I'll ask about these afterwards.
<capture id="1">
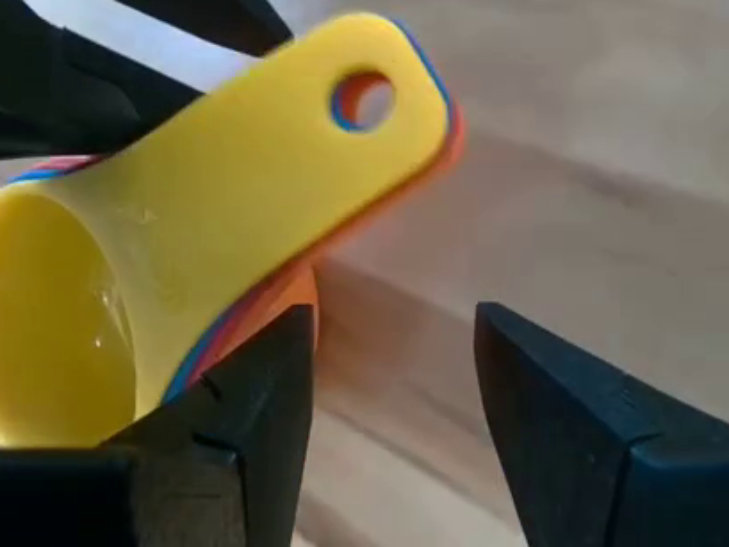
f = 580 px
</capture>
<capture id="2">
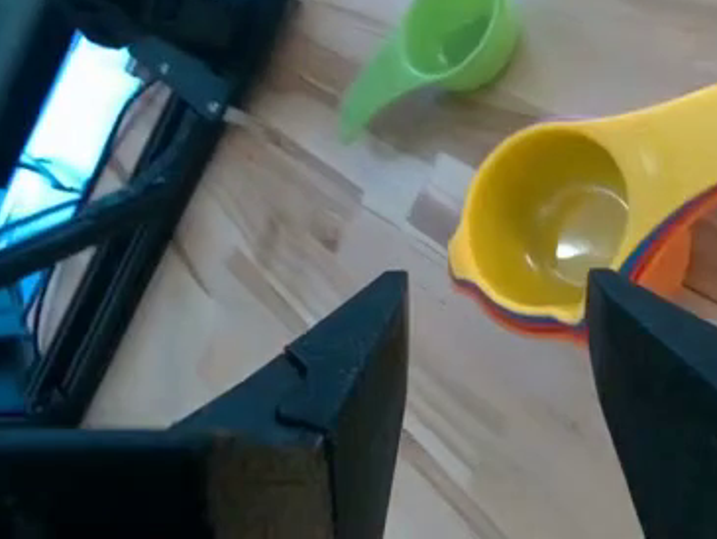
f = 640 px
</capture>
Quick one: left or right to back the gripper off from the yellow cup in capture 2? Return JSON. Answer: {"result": "left"}
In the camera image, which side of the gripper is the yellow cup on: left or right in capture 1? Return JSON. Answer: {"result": "left"}
